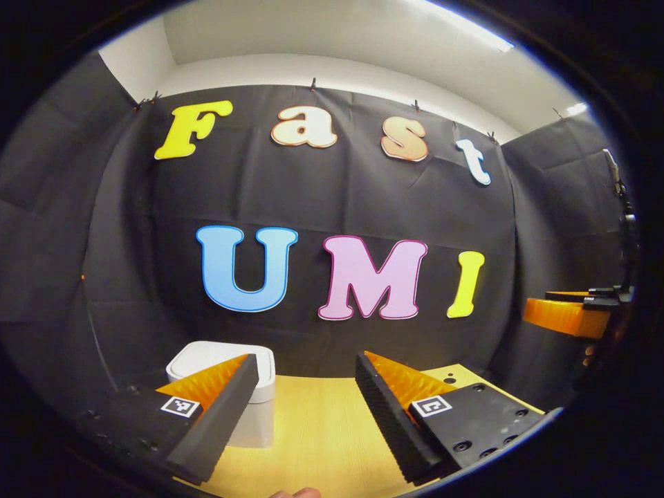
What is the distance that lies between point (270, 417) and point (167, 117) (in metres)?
1.261

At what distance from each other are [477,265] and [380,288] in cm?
45.4

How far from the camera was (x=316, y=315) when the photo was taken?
704 mm

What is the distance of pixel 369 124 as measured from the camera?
75.1cm

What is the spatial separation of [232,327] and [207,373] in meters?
0.680

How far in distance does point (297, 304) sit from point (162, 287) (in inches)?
19.98

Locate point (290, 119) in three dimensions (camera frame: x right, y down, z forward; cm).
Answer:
(-14.5, -56.7, 70.2)

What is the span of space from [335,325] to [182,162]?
88.2 cm

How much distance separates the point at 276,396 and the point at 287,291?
43.2cm

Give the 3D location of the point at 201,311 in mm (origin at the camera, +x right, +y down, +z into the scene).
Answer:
(-456, 250, 653)

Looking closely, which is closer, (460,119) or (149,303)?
(149,303)

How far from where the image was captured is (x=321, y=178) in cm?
70.5

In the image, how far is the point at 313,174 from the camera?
0.702 meters

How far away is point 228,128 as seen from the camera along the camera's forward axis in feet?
2.180

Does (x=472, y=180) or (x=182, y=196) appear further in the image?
(x=472, y=180)

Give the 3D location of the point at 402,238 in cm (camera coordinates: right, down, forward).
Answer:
(24.4, -4.0, 73.3)

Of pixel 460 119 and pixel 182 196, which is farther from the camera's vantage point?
pixel 460 119

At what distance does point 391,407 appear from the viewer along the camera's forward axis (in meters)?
0.068

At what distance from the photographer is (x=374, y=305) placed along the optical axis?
715 mm

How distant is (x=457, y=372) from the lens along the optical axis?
28.40 inches

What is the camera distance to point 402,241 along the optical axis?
732 mm
